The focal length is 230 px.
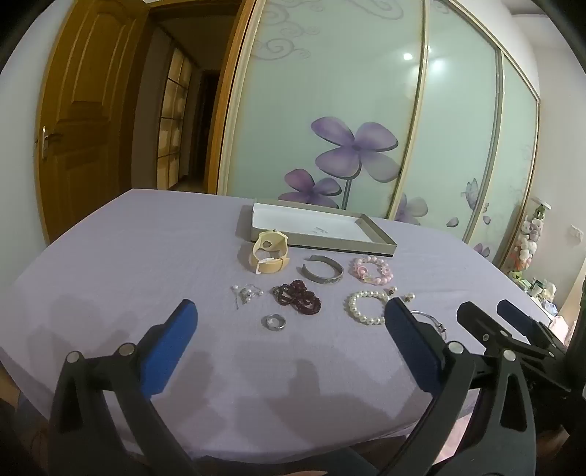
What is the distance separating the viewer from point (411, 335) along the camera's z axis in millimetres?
78

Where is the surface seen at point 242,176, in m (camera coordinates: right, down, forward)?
(-0.209, -0.262, 0.902)

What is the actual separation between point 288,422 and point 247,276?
0.20 meters

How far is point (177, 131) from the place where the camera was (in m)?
2.73

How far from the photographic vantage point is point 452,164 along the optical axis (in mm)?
1020

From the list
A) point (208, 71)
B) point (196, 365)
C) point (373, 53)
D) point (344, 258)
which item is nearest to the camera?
point (196, 365)

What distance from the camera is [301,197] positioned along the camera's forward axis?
3.215 ft

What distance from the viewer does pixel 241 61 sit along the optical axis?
2.183ft

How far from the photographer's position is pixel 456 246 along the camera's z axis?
613 mm

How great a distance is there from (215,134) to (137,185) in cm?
165.5

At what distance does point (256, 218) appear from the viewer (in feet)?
1.58

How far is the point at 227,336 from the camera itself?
0.665ft

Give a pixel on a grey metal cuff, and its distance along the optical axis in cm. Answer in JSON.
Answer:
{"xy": [323, 269], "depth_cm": 35.1}

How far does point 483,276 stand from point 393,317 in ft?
1.93

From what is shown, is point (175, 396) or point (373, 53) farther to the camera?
point (373, 53)

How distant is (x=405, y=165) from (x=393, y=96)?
1.125ft

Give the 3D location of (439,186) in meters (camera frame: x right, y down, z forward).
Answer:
(0.853, -0.307, 1.075)

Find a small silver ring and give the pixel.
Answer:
[273, 322]

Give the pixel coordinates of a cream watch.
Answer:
[267,255]

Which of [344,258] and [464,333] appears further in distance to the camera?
[344,258]
